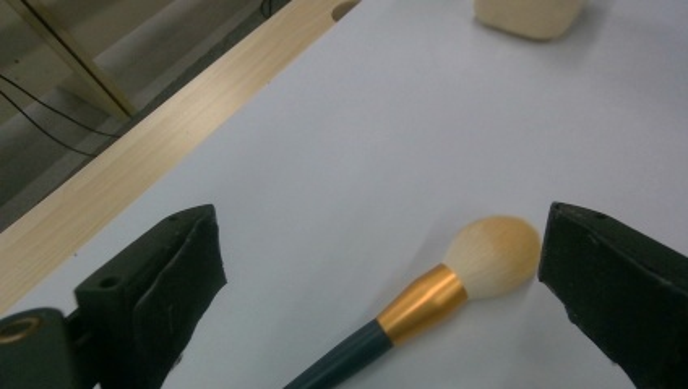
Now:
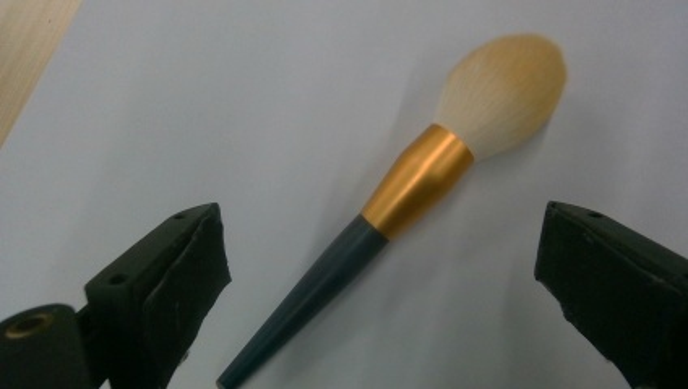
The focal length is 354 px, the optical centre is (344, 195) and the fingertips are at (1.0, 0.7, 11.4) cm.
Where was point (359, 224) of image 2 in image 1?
[373, 326]
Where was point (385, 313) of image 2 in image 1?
out of view
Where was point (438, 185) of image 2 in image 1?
[439, 310]
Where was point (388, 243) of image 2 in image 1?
[393, 348]
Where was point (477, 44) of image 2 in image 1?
[479, 216]
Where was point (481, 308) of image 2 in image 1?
out of view
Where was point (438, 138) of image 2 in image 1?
[444, 274]
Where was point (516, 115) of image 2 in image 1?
[501, 270]
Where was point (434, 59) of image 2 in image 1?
[450, 219]
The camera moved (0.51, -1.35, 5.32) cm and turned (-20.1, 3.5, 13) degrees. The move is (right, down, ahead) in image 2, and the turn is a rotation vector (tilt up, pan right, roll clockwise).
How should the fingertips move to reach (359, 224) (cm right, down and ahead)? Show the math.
In image 1: (373, 326)
Lens distortion: small
With the camera's turn undone = (373, 326) rotated by (20.1, -3.5, -13) degrees = (363, 190)
Shift in y = 190 - 224 = -34 px
Pixels from centre = 190 - 195 = -5 px
Depth = (focal length × move down - pixels from centre × move ahead) / shift = (354 × (-1.35) - (-5) × 5.32) / (-34) = (-477.9 - (-26.6)) / (-34) = -451.3 / (-34) = 13.3 cm
Right of the camera = (x - centre x) × depth / focal length = (359 - 344) × 13.3 / 354 = 0.6 cm
Down from the camera = (y - centre y) × depth / focal length = (224 - 195) × 13.3 / 354 = 1.1 cm
From the fingertips = (right, down, depth) - fingertips = (0.6, 1.1, 13.3) - (1.0, 0.7, 11.4) = (-0.4, 0.4, 1.9) cm
Is that point where the fingertips would close? no
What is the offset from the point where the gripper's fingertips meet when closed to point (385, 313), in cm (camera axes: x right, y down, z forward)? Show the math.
In image 1: out of view, so can't triangulate
Estimated depth ≈ 14.9 cm
Right of the camera = (x - centre x) × depth / focal length = (385 - 344) × 14.9 / 354 = 1.7 cm
Down from the camera = (y - centre y) × depth / focal length = (313 - 195) × 14.9 / 354 = 5.0 cm
From the fingertips = (right, down, depth) - fingertips = (1.7, 5.0, 14.9) - (1.0, 0.7, 11.4) = (0.7, 4.3, 3.5) cm
Is that point where the fingertips would close? no
